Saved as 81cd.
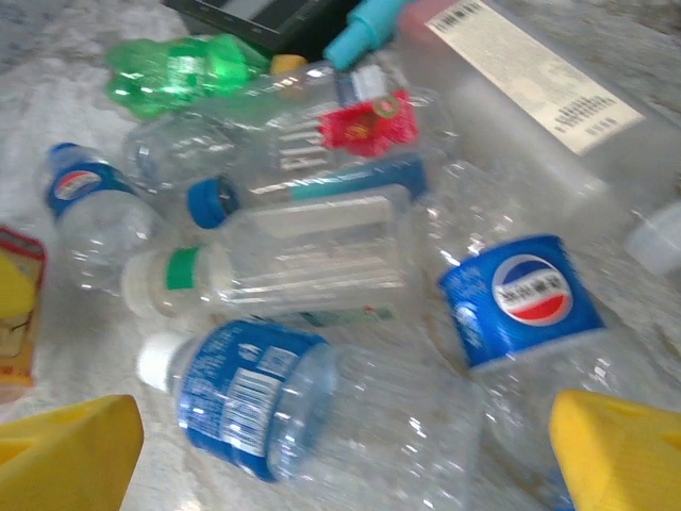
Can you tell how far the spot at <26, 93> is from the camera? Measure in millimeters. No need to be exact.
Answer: 466 mm
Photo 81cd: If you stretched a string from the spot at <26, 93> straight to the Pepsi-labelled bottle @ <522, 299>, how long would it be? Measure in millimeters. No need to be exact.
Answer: 565 mm
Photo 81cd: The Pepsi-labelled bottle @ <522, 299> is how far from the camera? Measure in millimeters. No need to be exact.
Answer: 154 mm
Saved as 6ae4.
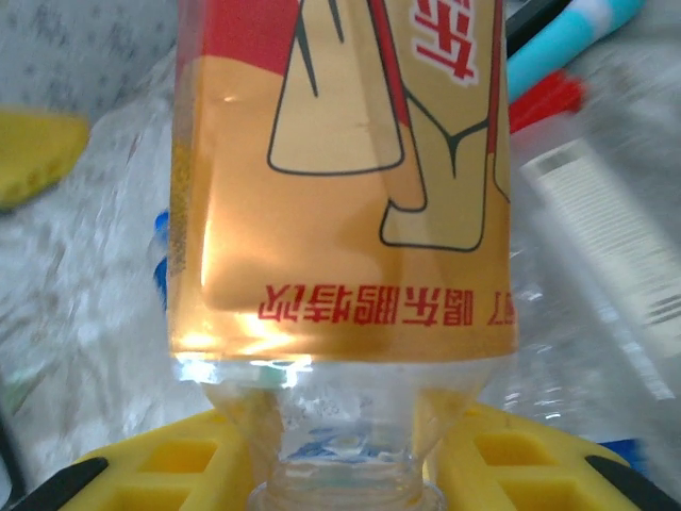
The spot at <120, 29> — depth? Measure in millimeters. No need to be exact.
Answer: 574 mm
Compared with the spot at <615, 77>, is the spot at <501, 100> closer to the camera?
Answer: yep
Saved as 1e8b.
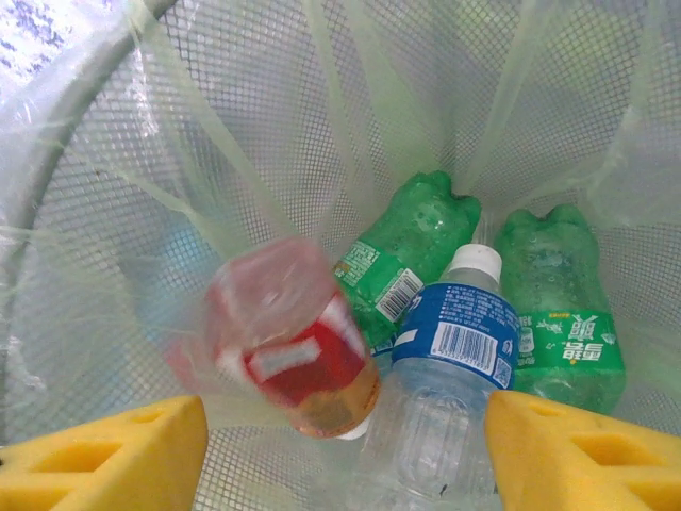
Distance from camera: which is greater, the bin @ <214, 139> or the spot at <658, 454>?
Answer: the bin @ <214, 139>
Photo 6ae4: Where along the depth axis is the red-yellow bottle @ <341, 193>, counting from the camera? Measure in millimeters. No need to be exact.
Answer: 63 mm
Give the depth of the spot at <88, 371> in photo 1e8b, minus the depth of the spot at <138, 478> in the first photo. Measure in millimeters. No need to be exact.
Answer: -91 mm
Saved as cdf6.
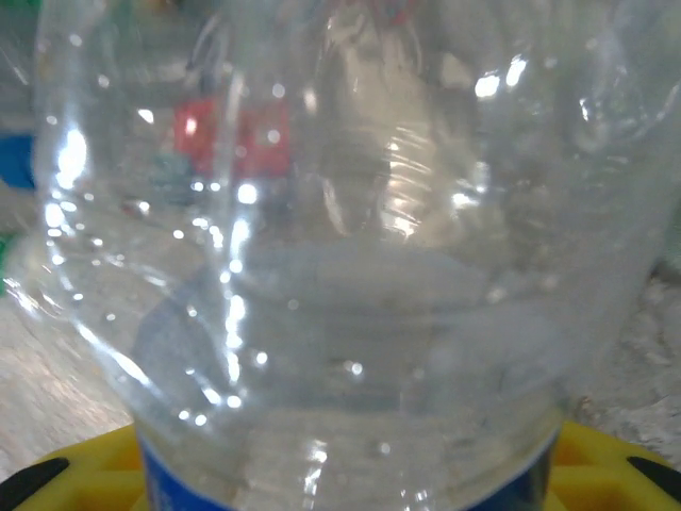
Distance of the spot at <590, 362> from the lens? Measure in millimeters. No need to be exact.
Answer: 242 mm
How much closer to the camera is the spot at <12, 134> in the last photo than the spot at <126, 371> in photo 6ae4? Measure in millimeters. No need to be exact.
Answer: 140 mm
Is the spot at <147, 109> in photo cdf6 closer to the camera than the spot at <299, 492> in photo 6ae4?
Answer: nope
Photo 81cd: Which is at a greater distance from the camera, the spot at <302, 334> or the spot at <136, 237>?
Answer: the spot at <136, 237>
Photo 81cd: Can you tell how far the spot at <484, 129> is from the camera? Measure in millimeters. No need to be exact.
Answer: 214 mm
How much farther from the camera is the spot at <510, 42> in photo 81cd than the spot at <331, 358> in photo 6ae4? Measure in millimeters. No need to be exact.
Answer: 155 mm
